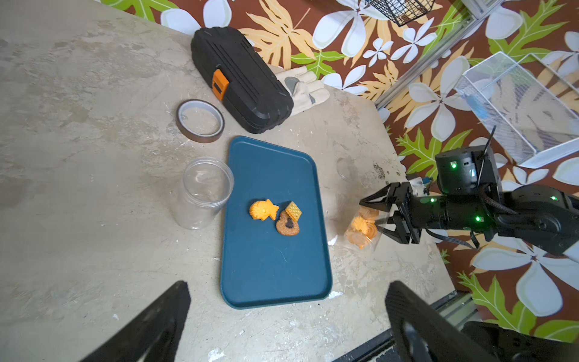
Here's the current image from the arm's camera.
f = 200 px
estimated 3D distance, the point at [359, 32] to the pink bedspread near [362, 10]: Not visible
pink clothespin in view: No
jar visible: Yes
